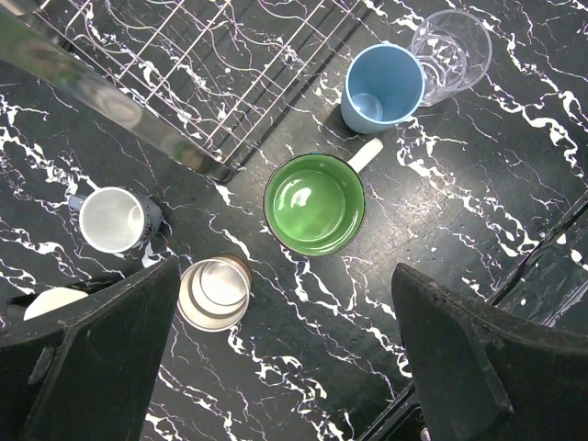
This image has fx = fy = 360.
> To approach the blue tumbler from its side facing away from the gripper, should you come in from the left or right, in the camera's view?
right
> If the photo were mistakenly rotated 180 degrees and then flipped left-to-right, which side of centre would the mug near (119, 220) be on, left or right?
left
> If I crop a thin strip at a time from the left side, which of the blue tumbler or the mug stays in the picture longer?
the blue tumbler
> If pixels are streamed from the bottom row upward, does the mug arrive after the blue tumbler?
no
